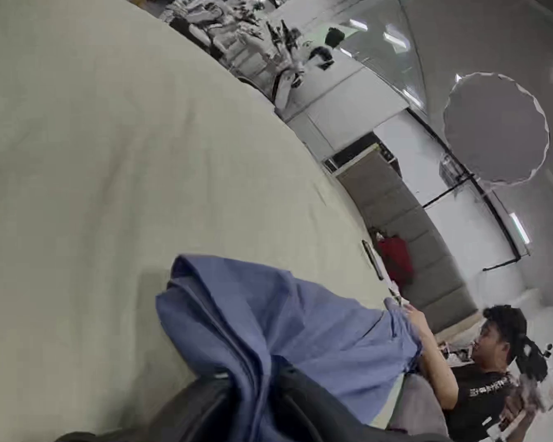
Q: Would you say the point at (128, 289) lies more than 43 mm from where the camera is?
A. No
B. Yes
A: B. Yes
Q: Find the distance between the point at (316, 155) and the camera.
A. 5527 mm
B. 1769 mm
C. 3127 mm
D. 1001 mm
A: C. 3127 mm
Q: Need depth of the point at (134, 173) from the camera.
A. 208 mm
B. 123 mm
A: B. 123 mm
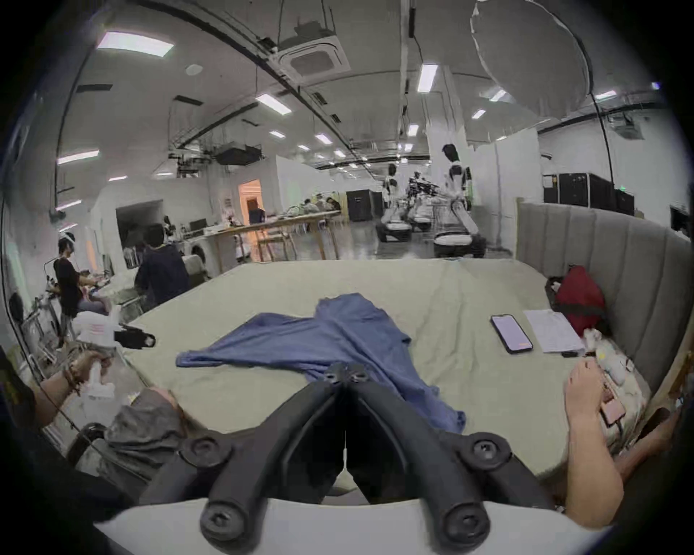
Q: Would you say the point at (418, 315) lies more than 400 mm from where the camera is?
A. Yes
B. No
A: A. Yes
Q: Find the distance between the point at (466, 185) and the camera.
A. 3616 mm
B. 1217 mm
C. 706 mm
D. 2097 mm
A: D. 2097 mm
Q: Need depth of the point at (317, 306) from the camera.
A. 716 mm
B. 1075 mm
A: A. 716 mm
